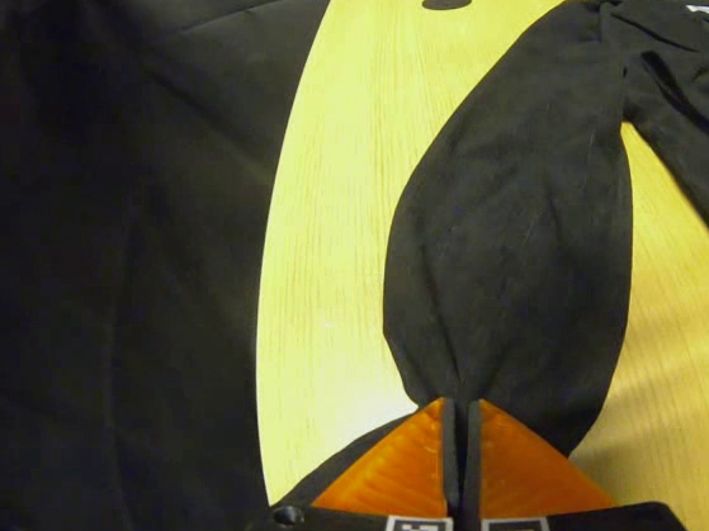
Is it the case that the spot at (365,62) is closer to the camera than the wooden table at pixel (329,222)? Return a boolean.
False
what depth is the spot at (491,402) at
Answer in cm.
14.5 centimetres.
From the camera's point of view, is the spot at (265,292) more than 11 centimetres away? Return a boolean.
True
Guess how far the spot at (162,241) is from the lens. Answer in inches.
26.6 inches.
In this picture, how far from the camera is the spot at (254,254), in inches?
34.1 inches.
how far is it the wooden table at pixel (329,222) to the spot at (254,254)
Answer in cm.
67.6 centimetres.
